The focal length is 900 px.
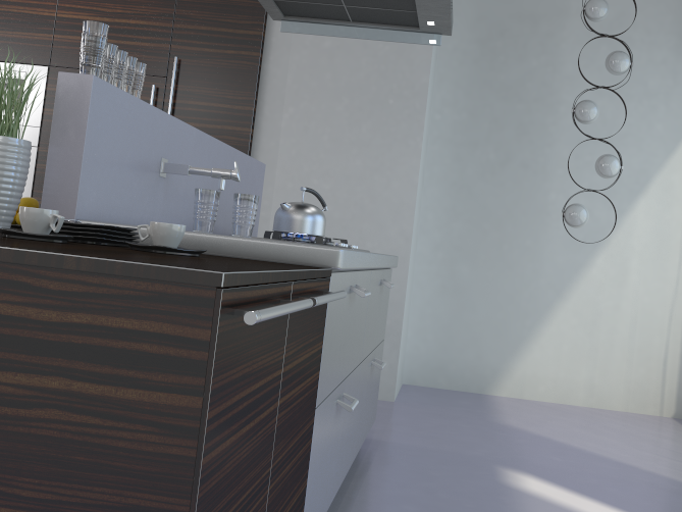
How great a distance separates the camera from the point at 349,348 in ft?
9.77

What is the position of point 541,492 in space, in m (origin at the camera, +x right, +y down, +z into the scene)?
(0.84, 0.98, 3.80)

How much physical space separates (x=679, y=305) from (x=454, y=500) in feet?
11.4

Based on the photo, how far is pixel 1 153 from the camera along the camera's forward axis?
2.35 m

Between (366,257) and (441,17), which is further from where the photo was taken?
(441,17)

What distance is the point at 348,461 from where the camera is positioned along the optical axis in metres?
3.37

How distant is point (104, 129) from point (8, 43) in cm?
393

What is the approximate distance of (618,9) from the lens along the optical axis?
6.41m

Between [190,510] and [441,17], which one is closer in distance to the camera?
[190,510]

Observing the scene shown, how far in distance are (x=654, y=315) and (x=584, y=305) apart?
49 cm

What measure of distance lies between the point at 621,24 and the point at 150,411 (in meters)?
5.91

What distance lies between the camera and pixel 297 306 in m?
1.61

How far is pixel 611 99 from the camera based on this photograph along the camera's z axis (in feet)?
21.0

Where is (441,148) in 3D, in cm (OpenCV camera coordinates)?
(74, -79, 656)

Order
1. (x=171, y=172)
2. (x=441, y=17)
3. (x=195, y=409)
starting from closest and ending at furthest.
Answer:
(x=195, y=409), (x=171, y=172), (x=441, y=17)

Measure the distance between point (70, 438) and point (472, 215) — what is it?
5.42 m

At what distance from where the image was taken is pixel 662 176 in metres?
6.36

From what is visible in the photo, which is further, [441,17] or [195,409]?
[441,17]

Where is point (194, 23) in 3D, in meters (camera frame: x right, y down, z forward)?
(-0.96, -1.51, 5.86)

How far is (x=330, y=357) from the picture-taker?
2.54 meters

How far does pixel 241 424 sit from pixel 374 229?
4293 mm

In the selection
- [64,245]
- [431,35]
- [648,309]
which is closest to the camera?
[64,245]

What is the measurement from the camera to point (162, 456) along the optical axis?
1.29 metres
